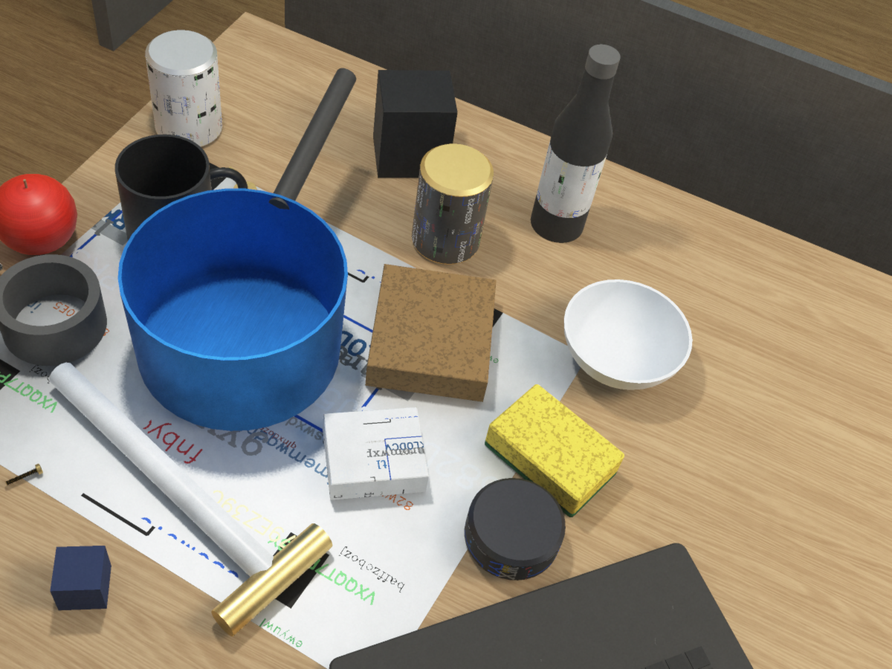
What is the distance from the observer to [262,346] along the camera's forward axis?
1037 mm

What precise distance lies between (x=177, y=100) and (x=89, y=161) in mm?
123

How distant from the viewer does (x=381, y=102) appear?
3.728 ft

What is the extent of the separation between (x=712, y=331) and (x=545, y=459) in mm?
273

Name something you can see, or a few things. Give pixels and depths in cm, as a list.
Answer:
- box (374,453): 94.9 cm
- bottle (577,152): 106.6 cm

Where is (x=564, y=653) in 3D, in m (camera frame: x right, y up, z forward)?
(0.097, -0.261, 0.875)

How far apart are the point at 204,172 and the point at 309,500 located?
0.36 metres

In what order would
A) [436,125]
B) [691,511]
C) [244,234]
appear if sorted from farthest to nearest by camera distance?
[436,125], [244,234], [691,511]

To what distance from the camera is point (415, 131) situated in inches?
45.25

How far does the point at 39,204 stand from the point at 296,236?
0.810ft

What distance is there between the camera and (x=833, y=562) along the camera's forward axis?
3.177 feet

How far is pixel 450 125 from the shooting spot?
114.9 centimetres

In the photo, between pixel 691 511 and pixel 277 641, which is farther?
pixel 691 511

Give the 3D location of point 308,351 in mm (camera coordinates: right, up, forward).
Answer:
(-120, -15, 928)

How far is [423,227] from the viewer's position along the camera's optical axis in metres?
1.10

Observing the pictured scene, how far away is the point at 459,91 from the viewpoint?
1.44 metres

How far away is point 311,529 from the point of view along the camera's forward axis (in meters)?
0.90

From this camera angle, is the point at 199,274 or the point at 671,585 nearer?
the point at 671,585
